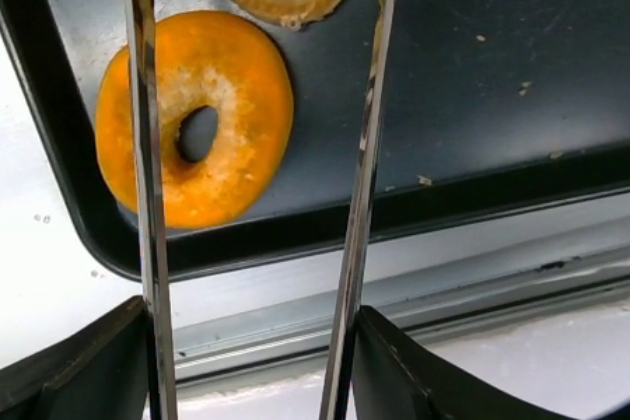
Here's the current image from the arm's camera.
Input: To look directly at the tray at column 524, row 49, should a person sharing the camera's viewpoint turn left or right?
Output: right
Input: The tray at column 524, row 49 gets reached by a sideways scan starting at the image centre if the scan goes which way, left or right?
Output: right
